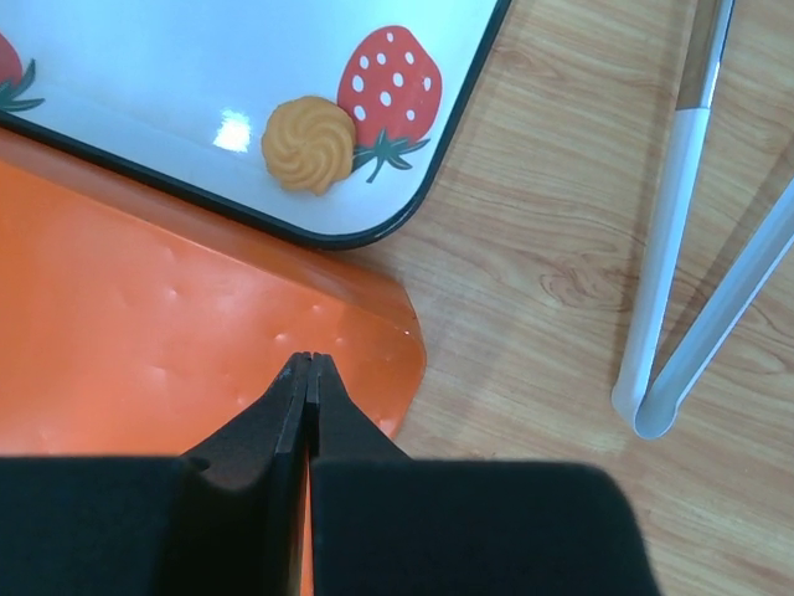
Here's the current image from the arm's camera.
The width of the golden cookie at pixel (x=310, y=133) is 0.041 m.
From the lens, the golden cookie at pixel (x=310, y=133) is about 0.231 m away.
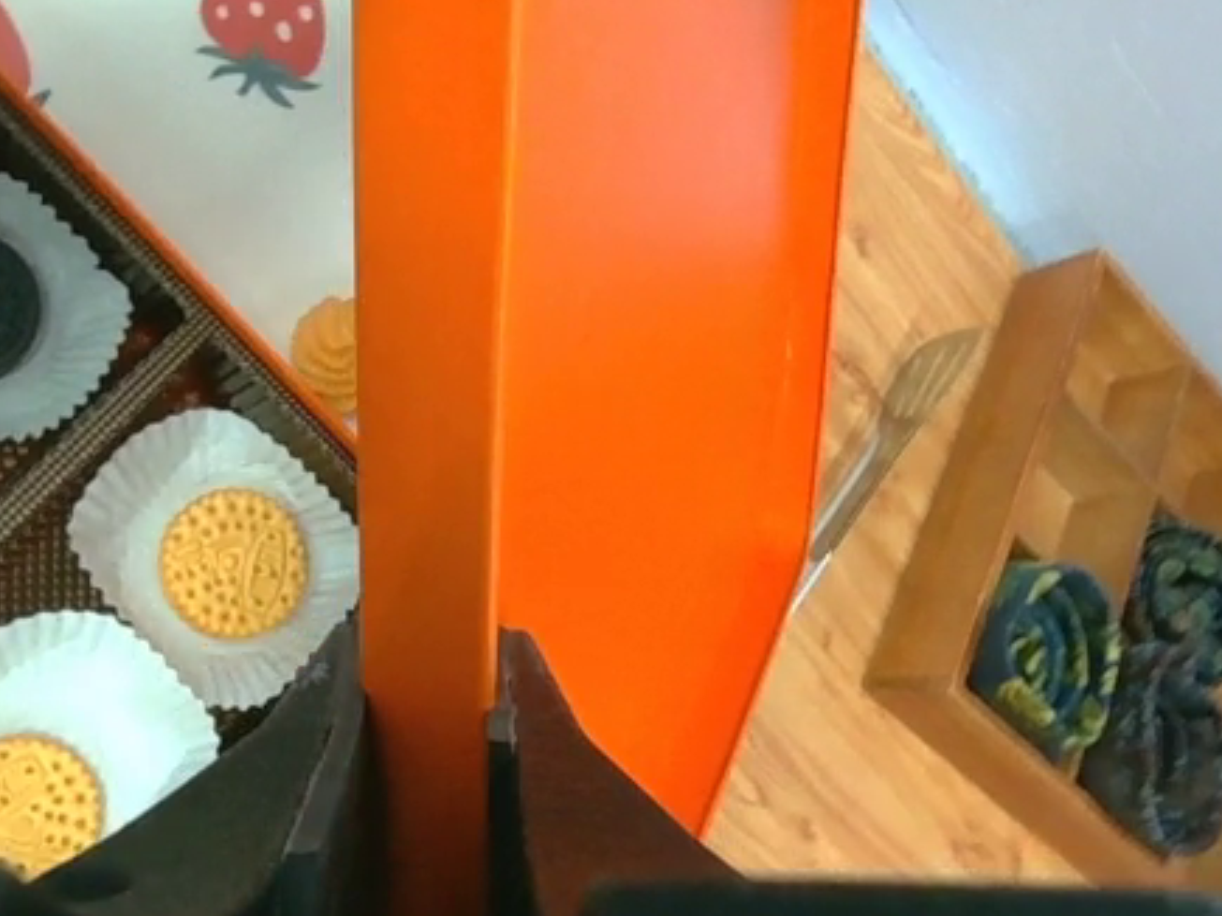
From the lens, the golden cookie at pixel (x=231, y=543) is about 0.390 m away.
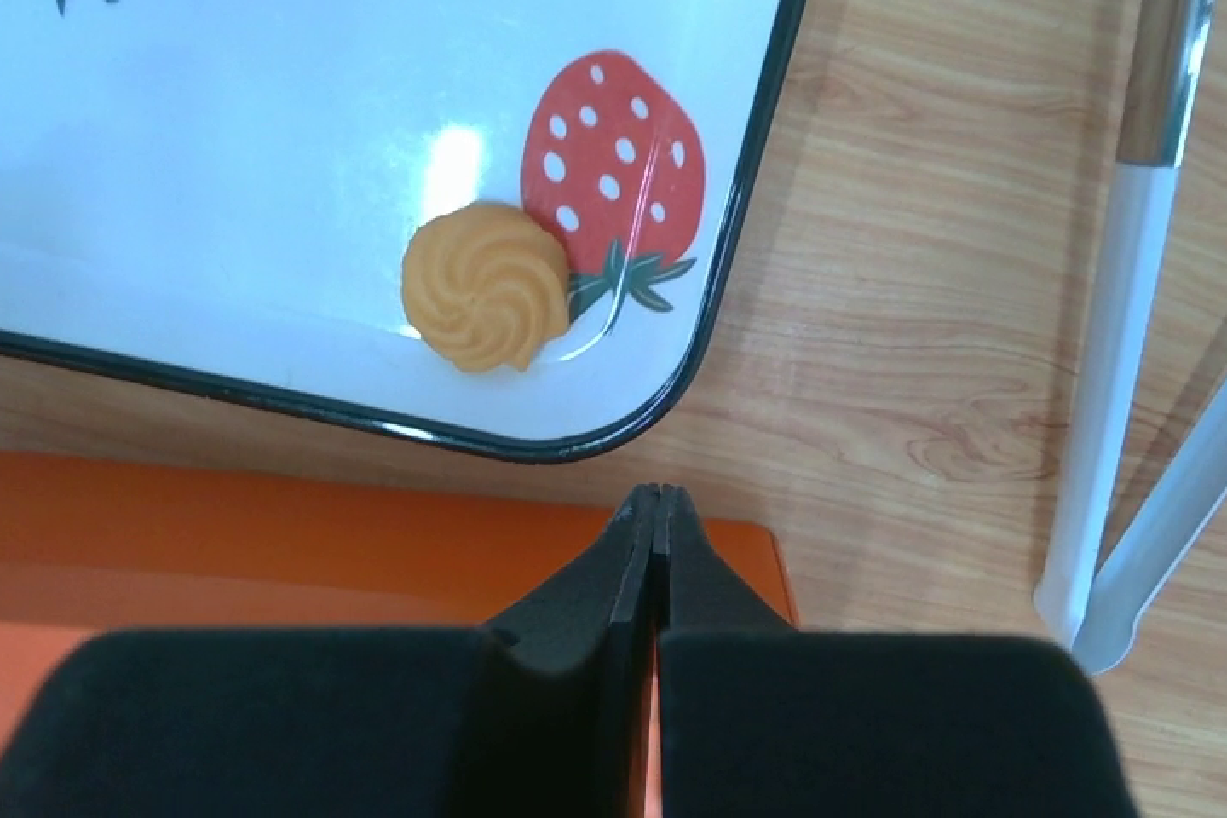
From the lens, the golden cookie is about 0.176 m away.
